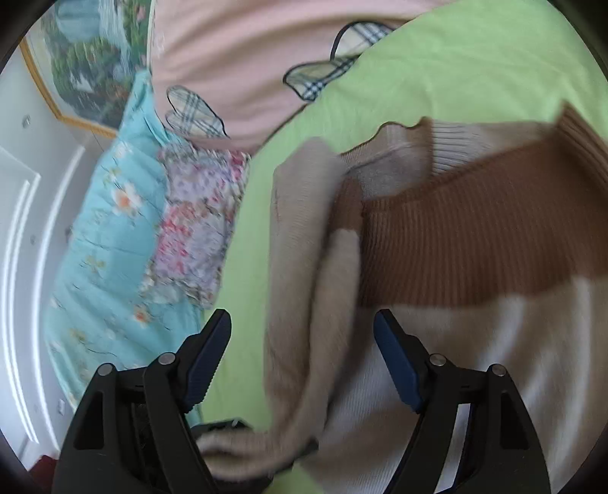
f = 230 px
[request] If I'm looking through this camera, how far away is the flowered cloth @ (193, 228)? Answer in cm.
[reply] ~54.2 centimeters
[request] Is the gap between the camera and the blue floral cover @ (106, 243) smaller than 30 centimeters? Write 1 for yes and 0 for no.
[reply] 0
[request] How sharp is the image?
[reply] Somewhat soft and blurry
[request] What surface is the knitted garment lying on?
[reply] A light green cloth
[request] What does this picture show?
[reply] A two-fingered gripper is reaching toward a beige and brown knitted garment on a light green cloth, with patterned fabrics and a framed picture behind it.
